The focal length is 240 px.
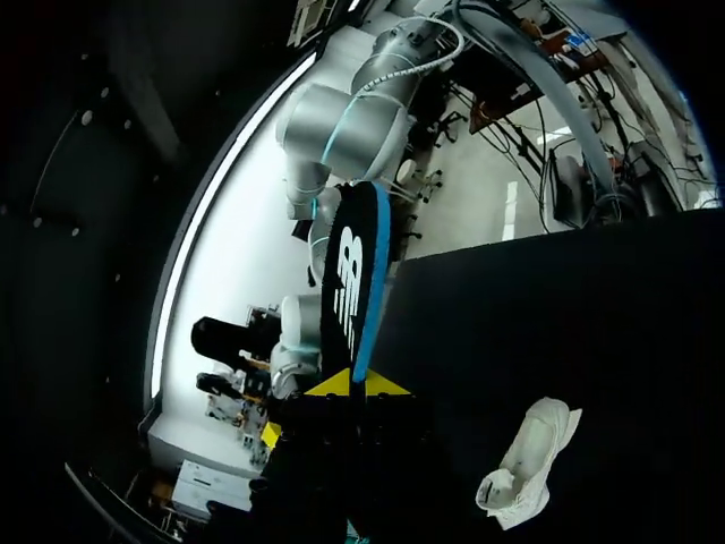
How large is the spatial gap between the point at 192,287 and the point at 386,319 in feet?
9.61

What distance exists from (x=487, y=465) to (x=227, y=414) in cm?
360.7

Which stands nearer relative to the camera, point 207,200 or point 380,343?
point 380,343

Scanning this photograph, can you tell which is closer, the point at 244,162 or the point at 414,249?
the point at 414,249

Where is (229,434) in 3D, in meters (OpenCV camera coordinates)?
(-2.012, 2.398, 2.681)

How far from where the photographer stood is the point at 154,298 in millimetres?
2144

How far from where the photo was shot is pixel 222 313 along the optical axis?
2788mm

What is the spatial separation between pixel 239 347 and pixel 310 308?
186.8cm

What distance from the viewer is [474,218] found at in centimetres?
181.3

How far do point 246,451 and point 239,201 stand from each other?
3.62 meters

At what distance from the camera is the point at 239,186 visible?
2873mm

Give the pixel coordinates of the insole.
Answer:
(352, 283)

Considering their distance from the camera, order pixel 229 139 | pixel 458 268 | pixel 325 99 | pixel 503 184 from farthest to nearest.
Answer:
pixel 229 139 → pixel 503 184 → pixel 458 268 → pixel 325 99

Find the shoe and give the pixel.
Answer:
[528, 459]

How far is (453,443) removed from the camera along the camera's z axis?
1.398 feet

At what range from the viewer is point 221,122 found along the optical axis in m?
2.37

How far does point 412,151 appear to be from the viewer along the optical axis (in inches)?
148.97

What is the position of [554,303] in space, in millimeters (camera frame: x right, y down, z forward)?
(373, 48, 348)

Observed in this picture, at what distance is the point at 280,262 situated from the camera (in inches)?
120.41
